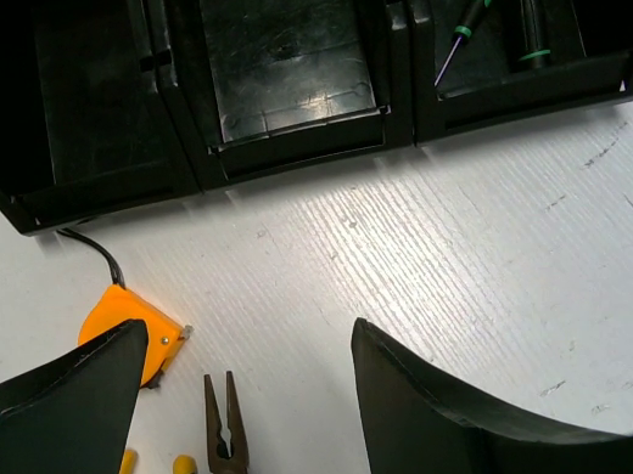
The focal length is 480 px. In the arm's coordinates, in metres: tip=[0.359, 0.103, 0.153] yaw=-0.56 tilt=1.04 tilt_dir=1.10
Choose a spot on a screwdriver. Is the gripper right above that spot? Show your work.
Screwdriver: at (464, 29)
Spot straight below the gripper: (295, 339)
Gap right in the picture ~ 0.103 m
Gap up in the picture ~ 0.182 m
Picture right, in the arm's axes = (cos(yaw), sin(yaw)) = (cos(-0.56), sin(-0.56)) = (0.847, -0.531)
Picture up, in the arm's axes = (-sin(yaw), cos(yaw)) = (0.531, 0.847)
Move = gap right * picture right + gap up * picture up = 0.103 * (0.847, -0.531) + 0.182 * (0.531, 0.847) = (0.184, 0.099) m
Goal = tip + move = (0.359, 0.103) + (0.184, 0.099) = (0.543, 0.202) m
Distance to move = sqrt(0.184**2 + 0.099**2) = 0.209 m
Lined up (within 0.02 m)? 0.209 >= 0.02, so no
